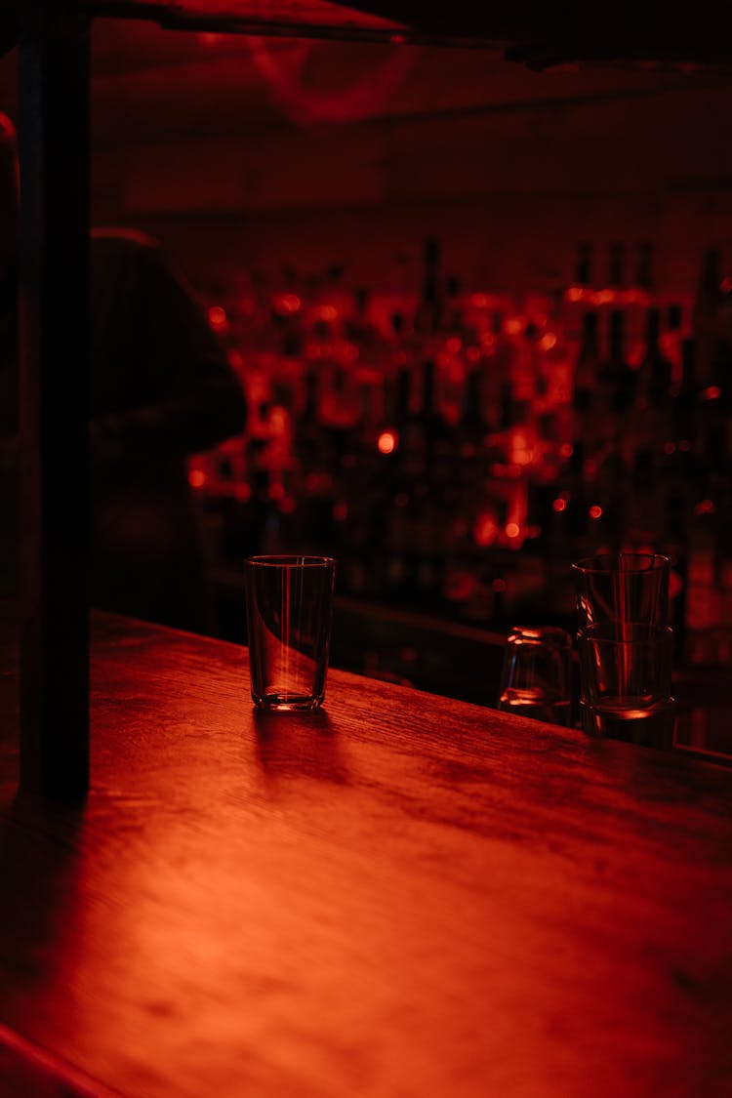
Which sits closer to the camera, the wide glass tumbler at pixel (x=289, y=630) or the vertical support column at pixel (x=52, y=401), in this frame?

The vertical support column.

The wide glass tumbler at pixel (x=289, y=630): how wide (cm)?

6.5 cm.

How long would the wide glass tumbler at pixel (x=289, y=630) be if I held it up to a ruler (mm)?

119 mm.

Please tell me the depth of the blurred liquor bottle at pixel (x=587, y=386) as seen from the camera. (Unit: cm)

369.3 cm.

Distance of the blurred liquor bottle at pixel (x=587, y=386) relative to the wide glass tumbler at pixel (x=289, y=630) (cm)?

216.6 cm.

